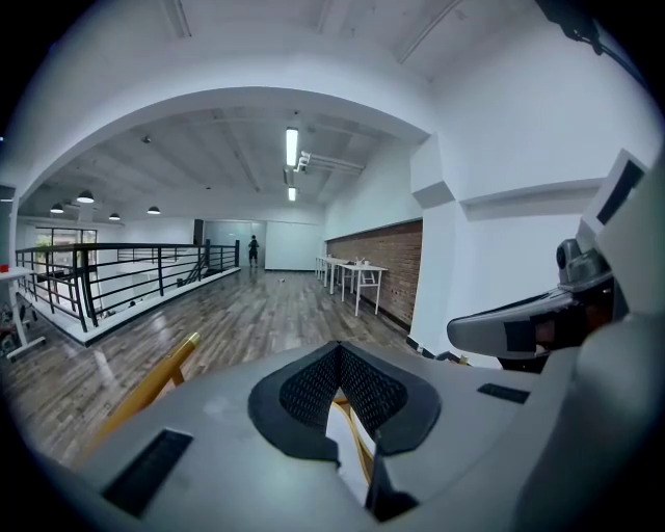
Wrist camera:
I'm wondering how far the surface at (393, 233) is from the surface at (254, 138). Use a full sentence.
The distance separating the surface at (254, 138) and the surface at (393, 233) is roughly 3.40 meters.
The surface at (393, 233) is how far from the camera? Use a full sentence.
The camera sees the surface at (393, 233) at a depth of 2.29 meters.
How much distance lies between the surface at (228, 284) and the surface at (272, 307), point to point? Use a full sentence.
The actual distance between the surface at (228, 284) and the surface at (272, 307) is close to 2.09 meters.
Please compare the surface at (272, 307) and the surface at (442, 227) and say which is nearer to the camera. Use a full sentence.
Comparing the surface at (272, 307) with the surface at (442, 227), the nearer to the camera is the surface at (442, 227).
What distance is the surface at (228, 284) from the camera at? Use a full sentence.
From the viewpoint of this photo, the surface at (228, 284) is 3.62 meters away.
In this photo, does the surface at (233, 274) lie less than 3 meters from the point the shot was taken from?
no
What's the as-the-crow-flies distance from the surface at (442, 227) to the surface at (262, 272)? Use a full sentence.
The vector from the surface at (442, 227) to the surface at (262, 272) has a length of 5.81 meters.
